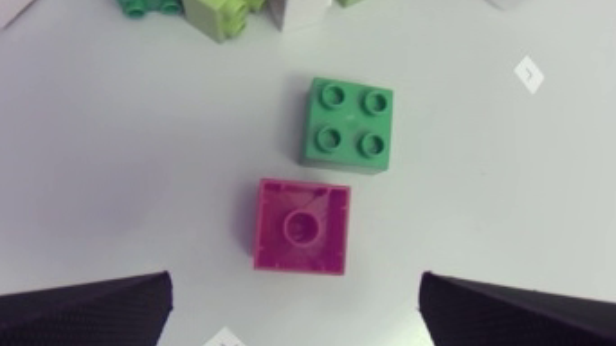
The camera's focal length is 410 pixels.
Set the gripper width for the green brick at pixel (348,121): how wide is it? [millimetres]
33 mm, roughly.

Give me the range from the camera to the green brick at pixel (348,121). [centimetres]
14.9 cm from the camera.

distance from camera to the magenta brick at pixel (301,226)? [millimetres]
Depth: 146 mm.

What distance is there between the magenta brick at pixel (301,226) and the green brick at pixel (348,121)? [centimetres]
About 4.2 cm.

